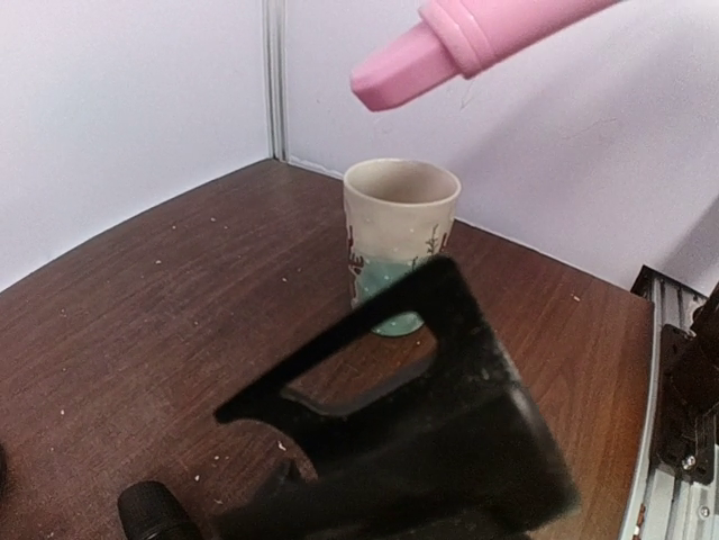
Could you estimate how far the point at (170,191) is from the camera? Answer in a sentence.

The point at (170,191) sits about 0.584 meters away.

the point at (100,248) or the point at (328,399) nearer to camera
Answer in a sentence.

The closer one is the point at (328,399).

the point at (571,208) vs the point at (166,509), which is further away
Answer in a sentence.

The point at (571,208) is the farther one.

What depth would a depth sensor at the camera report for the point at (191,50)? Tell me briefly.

Somewhere near 0.502 meters.

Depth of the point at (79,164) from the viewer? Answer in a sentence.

Its depth is about 0.429 meters.

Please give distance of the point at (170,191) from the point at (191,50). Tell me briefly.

Close to 0.248 meters.

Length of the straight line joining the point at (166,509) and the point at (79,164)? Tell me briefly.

Somewhere around 0.507 meters.

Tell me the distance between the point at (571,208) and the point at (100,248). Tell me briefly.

Looks like 0.672 meters.

